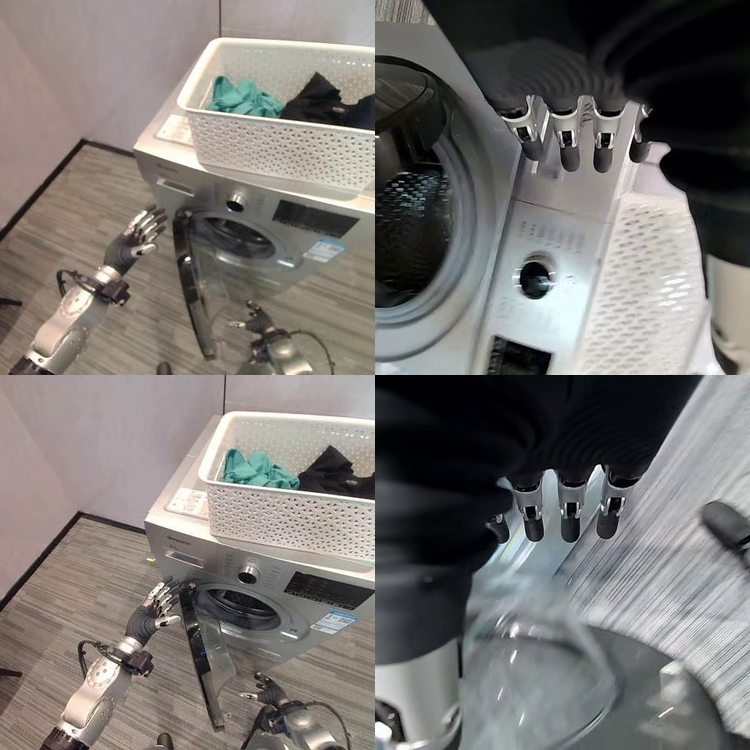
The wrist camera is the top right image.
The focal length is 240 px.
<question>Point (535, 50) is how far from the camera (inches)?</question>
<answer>2.7</answer>
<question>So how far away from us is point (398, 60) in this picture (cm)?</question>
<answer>36.3</answer>
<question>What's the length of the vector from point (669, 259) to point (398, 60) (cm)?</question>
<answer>43.9</answer>
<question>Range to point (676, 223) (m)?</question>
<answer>0.281</answer>
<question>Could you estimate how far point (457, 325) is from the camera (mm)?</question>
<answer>350</answer>
